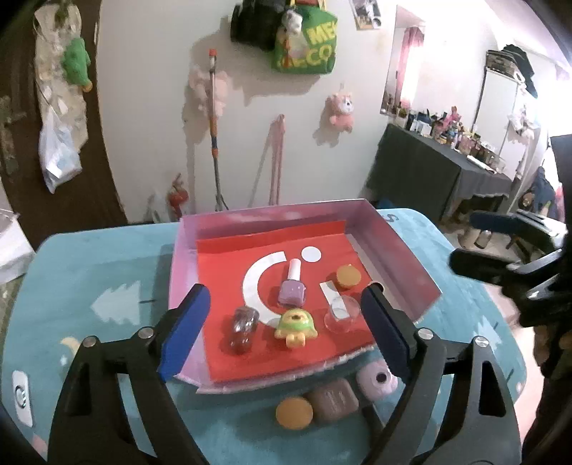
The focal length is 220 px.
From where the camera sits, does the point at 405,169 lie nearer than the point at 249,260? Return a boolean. False
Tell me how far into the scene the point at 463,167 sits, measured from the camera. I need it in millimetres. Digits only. 833
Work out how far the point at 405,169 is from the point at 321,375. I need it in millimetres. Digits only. 1365
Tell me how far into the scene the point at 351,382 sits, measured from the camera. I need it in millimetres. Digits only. 201
